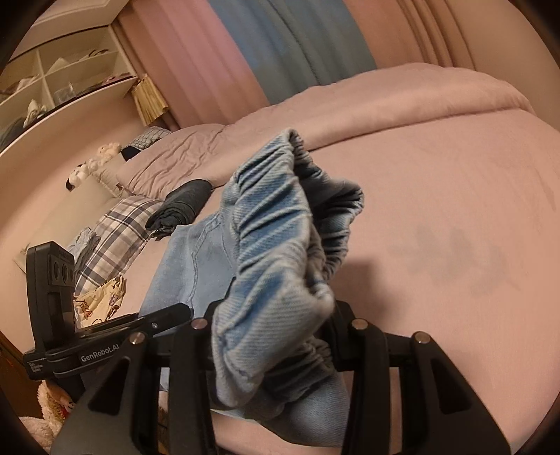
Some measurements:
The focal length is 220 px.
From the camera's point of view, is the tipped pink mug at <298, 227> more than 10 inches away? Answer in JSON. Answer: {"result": null}
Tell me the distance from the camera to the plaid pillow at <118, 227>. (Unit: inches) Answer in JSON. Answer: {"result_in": 26.2}
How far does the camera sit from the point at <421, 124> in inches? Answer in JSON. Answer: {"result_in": 16.4}
